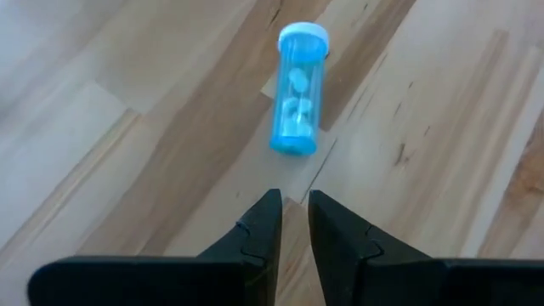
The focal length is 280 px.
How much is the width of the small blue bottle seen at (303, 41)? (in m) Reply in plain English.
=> The width of the small blue bottle seen at (303, 41) is 0.022 metres.
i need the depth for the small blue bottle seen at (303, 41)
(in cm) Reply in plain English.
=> The small blue bottle seen at (303, 41) has a depth from the camera of 14.0 centimetres.
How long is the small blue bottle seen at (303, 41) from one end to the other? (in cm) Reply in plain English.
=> A ruler laid along the small blue bottle seen at (303, 41) would read about 6.6 centimetres.
